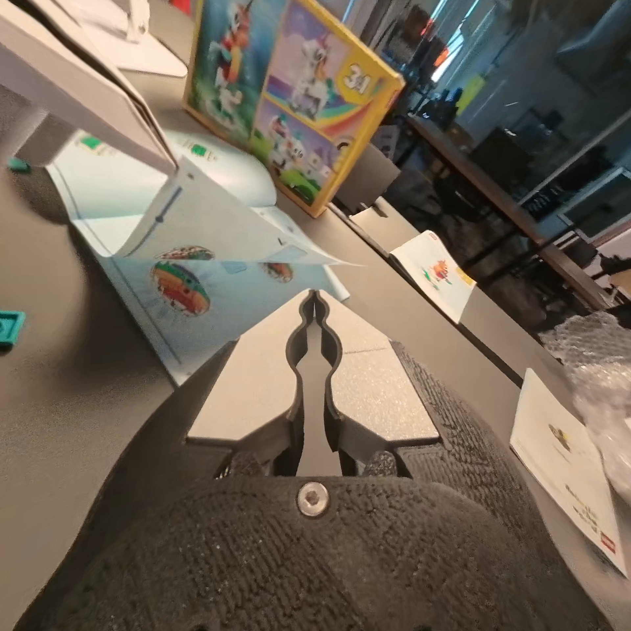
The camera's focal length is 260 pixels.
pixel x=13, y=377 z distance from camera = 11.3 cm
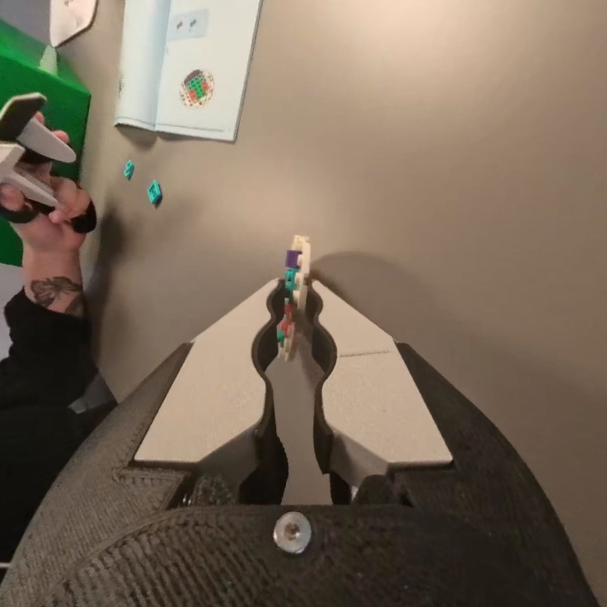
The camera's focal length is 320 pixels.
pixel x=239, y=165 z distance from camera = 23.0 cm
